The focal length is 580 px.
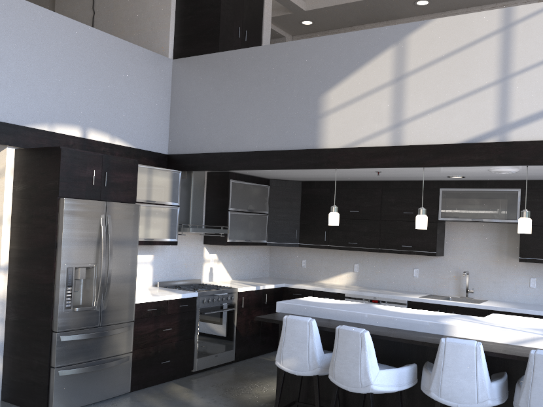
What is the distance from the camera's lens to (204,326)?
6251mm

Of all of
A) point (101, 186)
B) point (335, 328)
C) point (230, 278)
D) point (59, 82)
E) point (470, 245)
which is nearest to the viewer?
point (335, 328)

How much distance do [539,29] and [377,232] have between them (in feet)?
10.9

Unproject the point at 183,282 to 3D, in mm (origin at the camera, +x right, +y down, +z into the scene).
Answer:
(-1038, 930, 6808)

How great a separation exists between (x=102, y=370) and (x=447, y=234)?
4.42 meters

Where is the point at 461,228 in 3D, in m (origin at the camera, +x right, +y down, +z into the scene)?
(2.33, 0.31, 7.15)

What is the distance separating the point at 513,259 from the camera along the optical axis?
22.3ft

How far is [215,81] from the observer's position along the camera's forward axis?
20.9ft

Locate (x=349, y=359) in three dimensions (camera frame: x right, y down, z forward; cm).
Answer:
(53, 108, 397)

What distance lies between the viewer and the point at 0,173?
5015mm

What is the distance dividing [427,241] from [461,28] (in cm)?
283

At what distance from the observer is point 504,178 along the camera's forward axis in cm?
643

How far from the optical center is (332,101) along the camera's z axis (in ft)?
18.4

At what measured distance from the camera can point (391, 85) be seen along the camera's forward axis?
529cm

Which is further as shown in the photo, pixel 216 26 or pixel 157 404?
pixel 216 26

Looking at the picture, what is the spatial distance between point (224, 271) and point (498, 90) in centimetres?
421

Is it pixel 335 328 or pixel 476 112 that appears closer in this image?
pixel 335 328

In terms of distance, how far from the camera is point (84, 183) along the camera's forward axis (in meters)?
4.92

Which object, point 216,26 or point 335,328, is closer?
point 335,328

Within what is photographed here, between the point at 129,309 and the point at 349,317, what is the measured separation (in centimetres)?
202

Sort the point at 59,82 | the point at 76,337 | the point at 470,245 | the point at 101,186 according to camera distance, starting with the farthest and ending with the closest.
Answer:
the point at 470,245 → the point at 59,82 → the point at 101,186 → the point at 76,337

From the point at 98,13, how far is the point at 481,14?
4.76m

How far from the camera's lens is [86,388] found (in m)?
4.87
